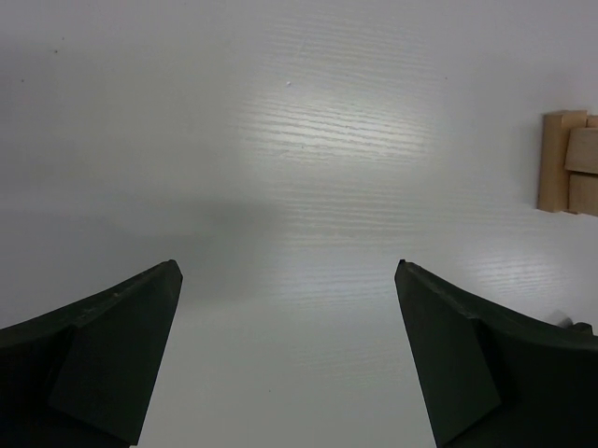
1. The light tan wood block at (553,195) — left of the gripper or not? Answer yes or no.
No.
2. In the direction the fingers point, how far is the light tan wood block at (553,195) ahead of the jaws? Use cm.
11.4
